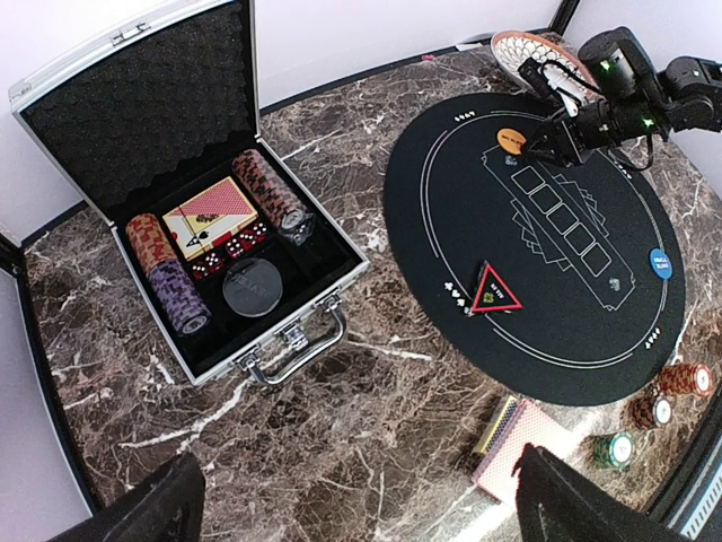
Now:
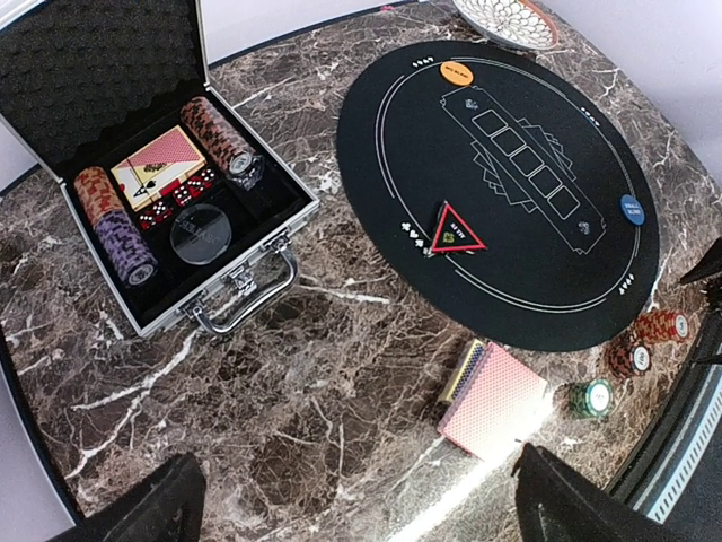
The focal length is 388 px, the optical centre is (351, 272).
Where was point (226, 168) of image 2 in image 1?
[278, 224]
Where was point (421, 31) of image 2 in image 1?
[462, 82]
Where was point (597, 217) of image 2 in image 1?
[627, 273]
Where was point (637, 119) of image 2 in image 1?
[668, 168]
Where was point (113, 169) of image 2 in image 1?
[165, 217]
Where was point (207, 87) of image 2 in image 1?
[257, 138]
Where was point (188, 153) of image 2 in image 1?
[241, 205]
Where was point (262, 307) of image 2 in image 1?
[311, 361]
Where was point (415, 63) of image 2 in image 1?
[457, 118]
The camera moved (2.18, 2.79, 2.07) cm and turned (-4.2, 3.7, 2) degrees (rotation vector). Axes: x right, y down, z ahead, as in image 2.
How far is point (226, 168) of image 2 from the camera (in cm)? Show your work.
In image 1: (278, 224)
Lens distortion: too large to triangulate
Depth by eye ≈ 36.0 cm
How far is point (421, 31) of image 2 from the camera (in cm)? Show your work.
In image 1: (462, 82)
Lens distortion: too large to triangulate
Depth by eye ≈ 52.7 cm
